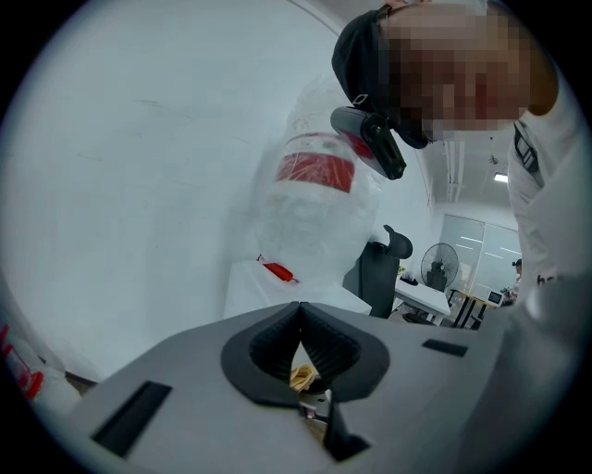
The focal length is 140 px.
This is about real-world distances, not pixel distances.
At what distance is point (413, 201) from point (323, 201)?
169.9 centimetres

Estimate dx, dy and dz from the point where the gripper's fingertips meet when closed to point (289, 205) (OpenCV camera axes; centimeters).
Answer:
(-2.1, -10.0, 12.3)

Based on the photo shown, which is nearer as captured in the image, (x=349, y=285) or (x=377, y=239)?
(x=349, y=285)

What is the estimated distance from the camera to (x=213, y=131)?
0.884 feet

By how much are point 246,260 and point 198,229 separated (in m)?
0.152

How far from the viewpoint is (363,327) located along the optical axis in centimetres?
6.5

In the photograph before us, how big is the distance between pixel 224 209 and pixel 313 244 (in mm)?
242

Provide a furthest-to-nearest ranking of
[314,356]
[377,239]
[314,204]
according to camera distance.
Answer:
[377,239] > [314,204] > [314,356]

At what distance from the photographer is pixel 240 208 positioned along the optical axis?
0.347m

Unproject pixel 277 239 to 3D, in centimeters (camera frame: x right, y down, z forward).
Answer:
(-3.6, 1.0, 25.1)

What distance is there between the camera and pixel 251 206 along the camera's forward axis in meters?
0.361

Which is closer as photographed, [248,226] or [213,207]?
[213,207]

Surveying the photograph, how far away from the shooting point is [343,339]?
61mm

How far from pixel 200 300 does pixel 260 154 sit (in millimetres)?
437

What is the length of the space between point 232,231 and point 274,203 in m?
0.163

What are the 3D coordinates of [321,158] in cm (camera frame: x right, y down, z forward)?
(4.1, -12.5, 21.4)

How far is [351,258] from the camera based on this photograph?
0.264 meters

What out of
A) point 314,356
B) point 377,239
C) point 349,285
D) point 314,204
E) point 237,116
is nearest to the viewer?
point 314,356

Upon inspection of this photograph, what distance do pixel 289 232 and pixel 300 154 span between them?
5.62 inches

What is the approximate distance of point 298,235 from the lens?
0.234 metres

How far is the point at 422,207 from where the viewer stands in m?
1.623

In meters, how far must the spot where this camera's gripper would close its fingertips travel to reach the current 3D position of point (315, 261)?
0.137

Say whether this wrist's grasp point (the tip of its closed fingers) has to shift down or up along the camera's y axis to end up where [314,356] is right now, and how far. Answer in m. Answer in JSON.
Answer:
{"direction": "down", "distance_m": 0.040}

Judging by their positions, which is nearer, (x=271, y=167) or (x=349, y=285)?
(x=271, y=167)

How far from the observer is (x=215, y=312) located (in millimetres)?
340

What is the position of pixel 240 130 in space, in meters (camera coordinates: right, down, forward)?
(-0.148, -0.275, 0.305)

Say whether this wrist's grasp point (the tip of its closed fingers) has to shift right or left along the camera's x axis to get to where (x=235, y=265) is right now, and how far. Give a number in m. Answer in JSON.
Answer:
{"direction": "left", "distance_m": 0.176}
